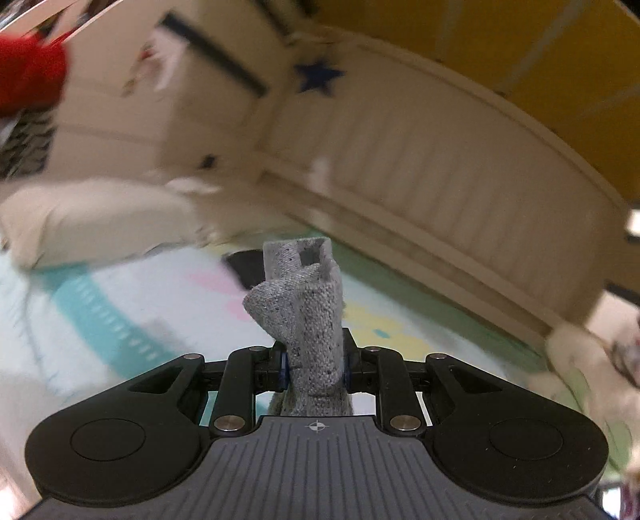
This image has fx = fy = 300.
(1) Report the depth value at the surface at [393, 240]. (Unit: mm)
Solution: Roughly 1249 mm.
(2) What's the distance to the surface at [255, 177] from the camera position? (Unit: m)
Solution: Roughly 1.381 m.
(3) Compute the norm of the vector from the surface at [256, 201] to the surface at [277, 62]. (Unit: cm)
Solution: Roughly 69.9 cm.
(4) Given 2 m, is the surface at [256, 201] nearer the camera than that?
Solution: Yes.
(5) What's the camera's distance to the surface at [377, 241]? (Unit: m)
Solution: Roughly 1.263 m.
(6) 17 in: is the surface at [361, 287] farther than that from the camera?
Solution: Yes.
